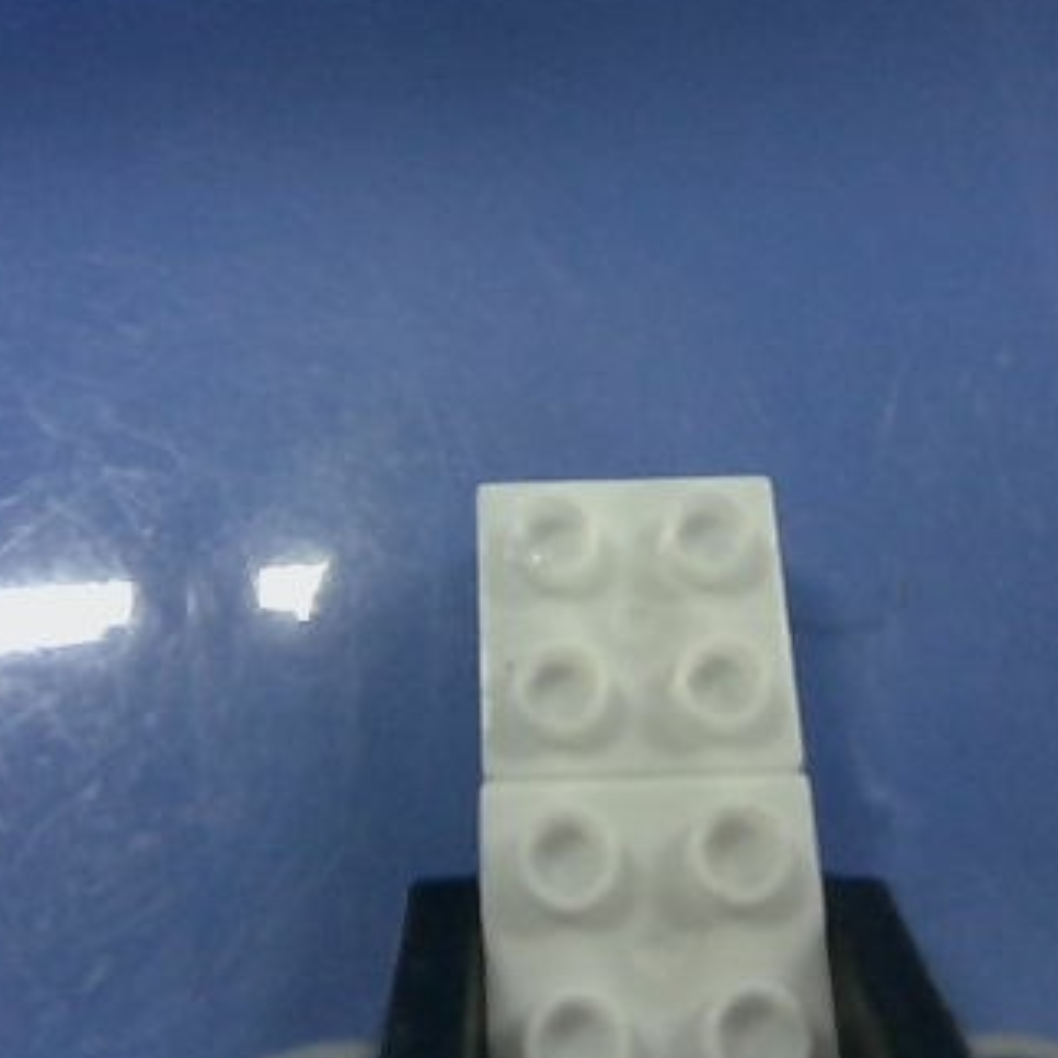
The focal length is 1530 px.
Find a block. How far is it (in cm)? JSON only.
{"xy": [635, 639], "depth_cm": 15.7}
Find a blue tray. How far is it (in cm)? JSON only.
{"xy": [241, 96], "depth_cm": 21.2}
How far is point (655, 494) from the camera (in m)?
0.164
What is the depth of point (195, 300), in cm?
19.7
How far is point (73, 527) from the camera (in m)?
0.183
